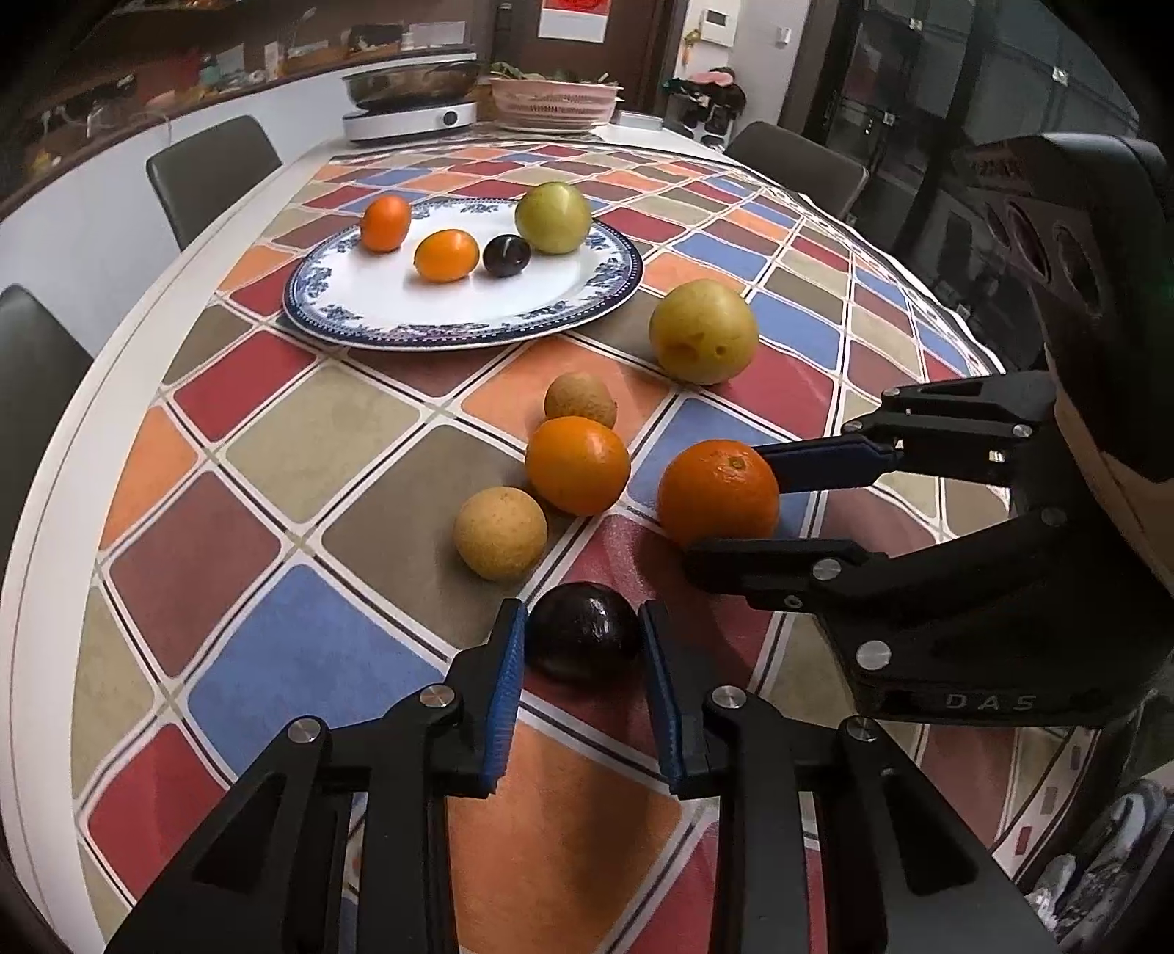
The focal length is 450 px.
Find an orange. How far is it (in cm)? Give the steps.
Pixel: (577, 461)
Edges: (529, 441), (623, 487)
Apparent size = sqrt((623 - 529)^2 + (487 - 441)^2) = 105 px
True size: about 3.2 cm
Depth = focal length * true size / apparent size = 450 * 3.2 / 105 = 13.7 cm
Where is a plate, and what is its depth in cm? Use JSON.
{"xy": [348, 296], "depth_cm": 21.2}
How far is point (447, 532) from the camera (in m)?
0.14
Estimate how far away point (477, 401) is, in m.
0.18
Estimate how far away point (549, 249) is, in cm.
25.4
